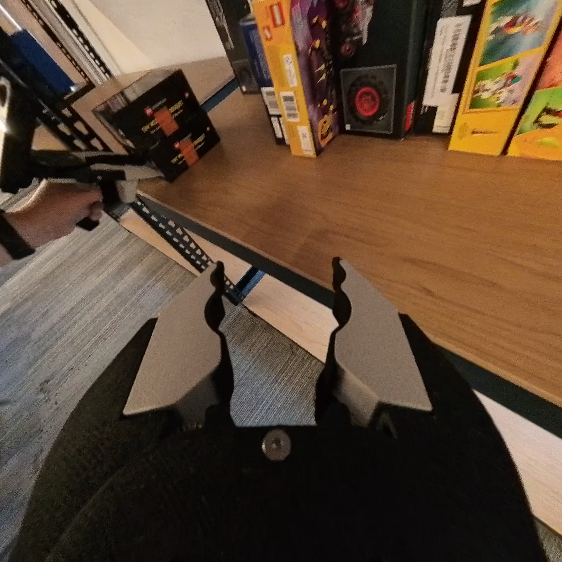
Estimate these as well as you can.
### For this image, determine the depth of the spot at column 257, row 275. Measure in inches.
About 42.0 inches.

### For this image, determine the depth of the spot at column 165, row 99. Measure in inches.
About 14.4 inches.

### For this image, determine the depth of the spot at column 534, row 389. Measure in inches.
About 5.5 inches.

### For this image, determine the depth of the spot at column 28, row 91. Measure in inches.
About 10.6 inches.

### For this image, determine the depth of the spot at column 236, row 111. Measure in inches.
About 20.0 inches.

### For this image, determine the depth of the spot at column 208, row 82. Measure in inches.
About 27.4 inches.

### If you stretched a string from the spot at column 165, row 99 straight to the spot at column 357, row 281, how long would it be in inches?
About 17.1 inches.

